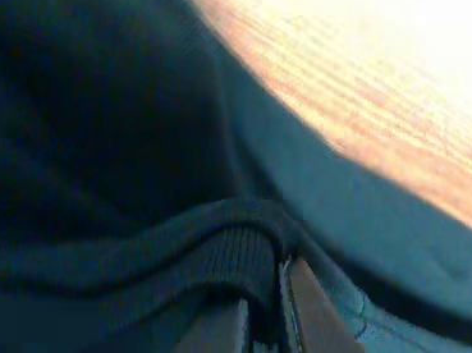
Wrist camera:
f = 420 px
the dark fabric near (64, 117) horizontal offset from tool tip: 2.3in to the left
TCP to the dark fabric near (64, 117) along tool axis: 1.6in
